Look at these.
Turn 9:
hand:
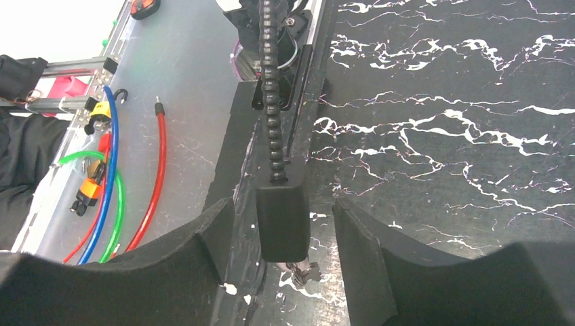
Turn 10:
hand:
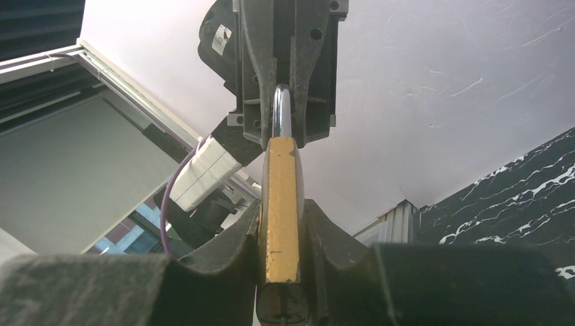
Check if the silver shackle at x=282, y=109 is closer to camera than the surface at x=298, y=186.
No.

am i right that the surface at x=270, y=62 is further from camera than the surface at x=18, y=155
No.

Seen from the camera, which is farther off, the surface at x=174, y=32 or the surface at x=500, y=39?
The surface at x=174, y=32.

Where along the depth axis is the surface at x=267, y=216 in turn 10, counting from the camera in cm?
About 8.5 centimetres.

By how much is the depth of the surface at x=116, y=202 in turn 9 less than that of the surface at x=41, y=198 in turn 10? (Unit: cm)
170.0 centimetres.

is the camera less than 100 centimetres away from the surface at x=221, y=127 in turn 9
Yes.

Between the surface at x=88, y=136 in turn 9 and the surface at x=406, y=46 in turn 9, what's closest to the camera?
The surface at x=406, y=46 in turn 9.

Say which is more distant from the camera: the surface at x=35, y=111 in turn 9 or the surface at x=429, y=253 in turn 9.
The surface at x=35, y=111 in turn 9.

